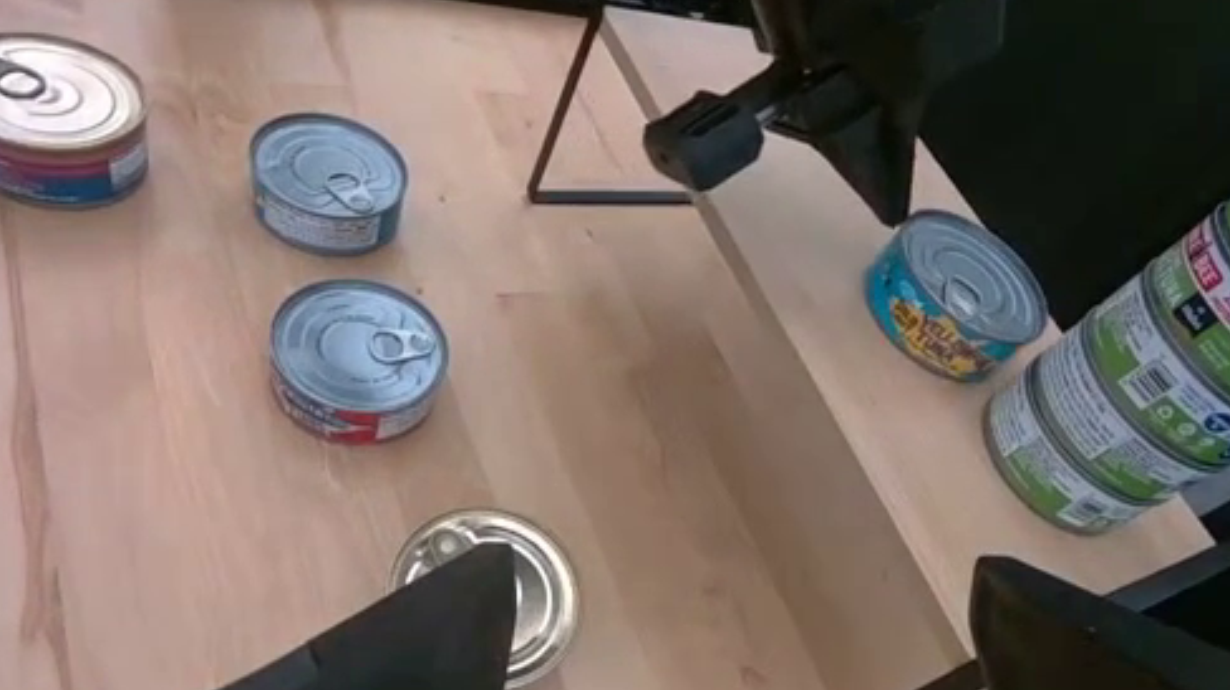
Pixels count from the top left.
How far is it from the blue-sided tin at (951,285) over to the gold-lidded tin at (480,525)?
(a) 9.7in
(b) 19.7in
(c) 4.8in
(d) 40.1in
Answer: (a)
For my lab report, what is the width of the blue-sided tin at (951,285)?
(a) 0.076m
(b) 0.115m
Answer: (a)
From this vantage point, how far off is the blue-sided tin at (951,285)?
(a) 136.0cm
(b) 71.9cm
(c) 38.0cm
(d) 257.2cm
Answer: (c)
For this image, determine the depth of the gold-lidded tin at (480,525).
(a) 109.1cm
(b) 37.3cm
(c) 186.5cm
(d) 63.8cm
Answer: (b)
